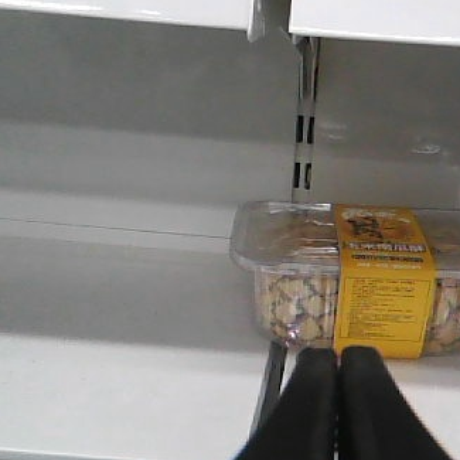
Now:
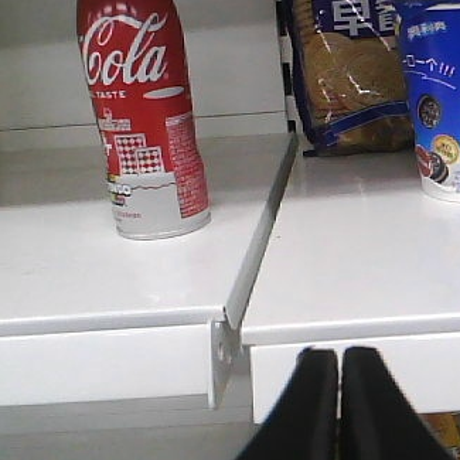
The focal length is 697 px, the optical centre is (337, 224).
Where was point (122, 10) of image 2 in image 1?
out of view
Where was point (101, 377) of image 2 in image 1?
[155, 1]
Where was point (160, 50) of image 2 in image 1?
out of view
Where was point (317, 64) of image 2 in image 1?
out of view
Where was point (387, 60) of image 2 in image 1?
out of view
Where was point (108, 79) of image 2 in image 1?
out of view
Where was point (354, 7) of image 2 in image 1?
out of view
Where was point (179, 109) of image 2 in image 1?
out of view
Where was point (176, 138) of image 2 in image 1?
out of view
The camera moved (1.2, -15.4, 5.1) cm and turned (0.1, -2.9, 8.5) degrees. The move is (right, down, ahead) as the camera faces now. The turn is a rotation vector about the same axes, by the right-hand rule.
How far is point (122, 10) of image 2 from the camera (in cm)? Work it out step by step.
Same point in image 1: out of view, so can't triangulate
Depth by eye ~ 33.7 cm
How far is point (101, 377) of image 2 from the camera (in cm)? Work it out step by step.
Same point in image 1: (155, 1)
Lens distortion: small
Without the rotation = (155, 1) rotated by (-0.1, 2.9, -8.5) degrees = (162, 32)
Shift in y = 32 - 377 = -345 px
Pixels from centre = 32 - 224 = -192 px
Depth = (focal length * move down - pixels from centre * move ahead) / shift = (697 * (-15.4) - (-192) * 5.1) / (-345) = (-10733.8 - (-979.2)) / (-345) = -9754.6 / (-345) = 28.3 cm
